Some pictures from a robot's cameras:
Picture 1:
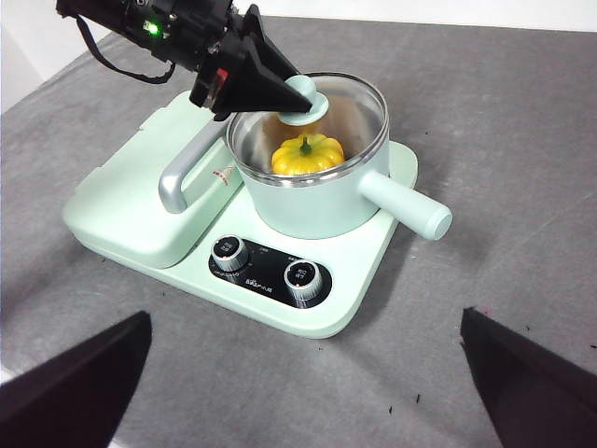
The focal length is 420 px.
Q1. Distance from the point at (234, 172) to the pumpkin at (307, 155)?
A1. 10cm

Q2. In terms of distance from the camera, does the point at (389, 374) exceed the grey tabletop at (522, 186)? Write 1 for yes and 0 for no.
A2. 0

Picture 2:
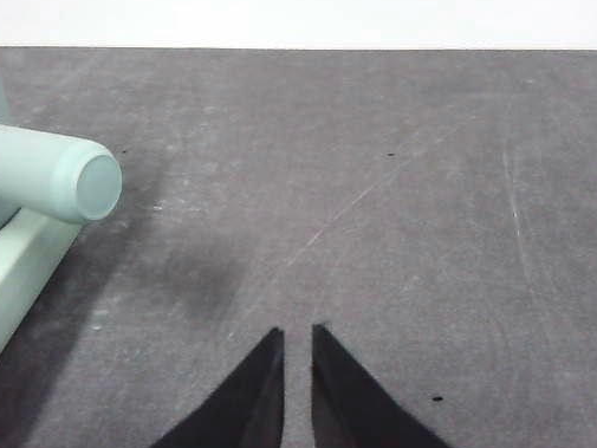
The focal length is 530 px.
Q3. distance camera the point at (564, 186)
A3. 40cm

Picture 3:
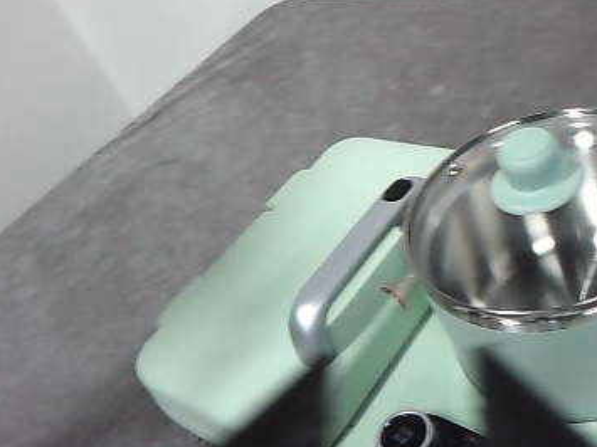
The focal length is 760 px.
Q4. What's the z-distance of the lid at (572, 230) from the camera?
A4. 36cm

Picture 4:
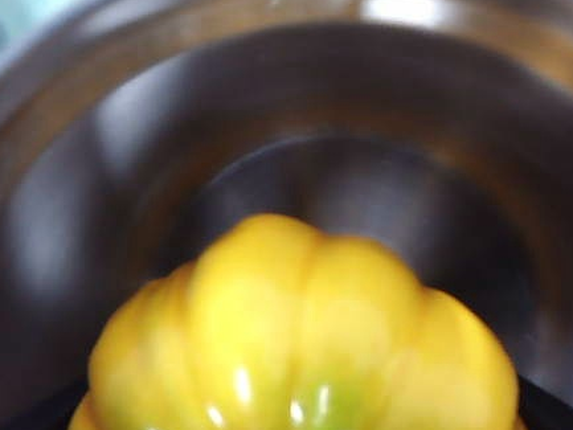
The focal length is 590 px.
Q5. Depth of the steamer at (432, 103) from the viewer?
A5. 13cm

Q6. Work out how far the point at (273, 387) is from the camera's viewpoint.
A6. 8cm

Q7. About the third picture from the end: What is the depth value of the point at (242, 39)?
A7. 67cm

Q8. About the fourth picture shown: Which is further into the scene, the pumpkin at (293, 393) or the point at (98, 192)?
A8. the point at (98, 192)

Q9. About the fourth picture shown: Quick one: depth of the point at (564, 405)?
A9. 10cm

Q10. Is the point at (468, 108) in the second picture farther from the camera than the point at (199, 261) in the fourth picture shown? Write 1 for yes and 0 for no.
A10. 1

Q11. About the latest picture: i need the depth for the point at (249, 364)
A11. 8cm

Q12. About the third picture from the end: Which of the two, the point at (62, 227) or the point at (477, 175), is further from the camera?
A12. the point at (477, 175)

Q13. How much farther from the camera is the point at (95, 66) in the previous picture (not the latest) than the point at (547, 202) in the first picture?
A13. 119cm

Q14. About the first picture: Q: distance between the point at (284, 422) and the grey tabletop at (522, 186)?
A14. 37cm

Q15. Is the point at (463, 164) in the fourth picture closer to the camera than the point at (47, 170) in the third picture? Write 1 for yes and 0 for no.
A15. 1

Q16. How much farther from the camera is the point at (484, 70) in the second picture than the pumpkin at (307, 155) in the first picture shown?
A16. 18cm

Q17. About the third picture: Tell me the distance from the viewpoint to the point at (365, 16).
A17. 99cm

